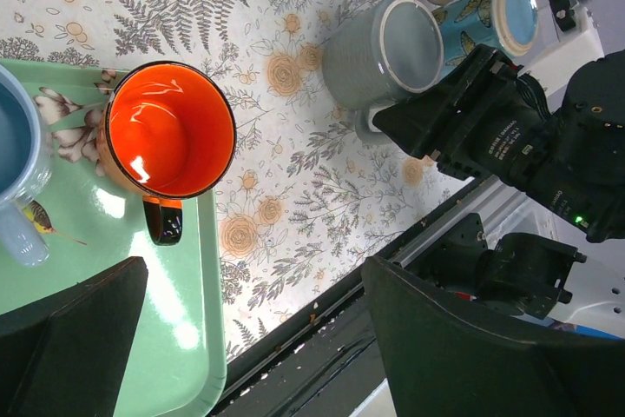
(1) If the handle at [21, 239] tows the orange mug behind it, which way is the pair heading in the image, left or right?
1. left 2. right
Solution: 1
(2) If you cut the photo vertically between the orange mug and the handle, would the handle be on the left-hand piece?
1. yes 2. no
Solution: 1
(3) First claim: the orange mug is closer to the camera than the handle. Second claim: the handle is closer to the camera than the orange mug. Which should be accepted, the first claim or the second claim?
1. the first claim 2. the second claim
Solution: 2
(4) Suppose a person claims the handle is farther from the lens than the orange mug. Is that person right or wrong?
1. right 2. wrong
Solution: 2
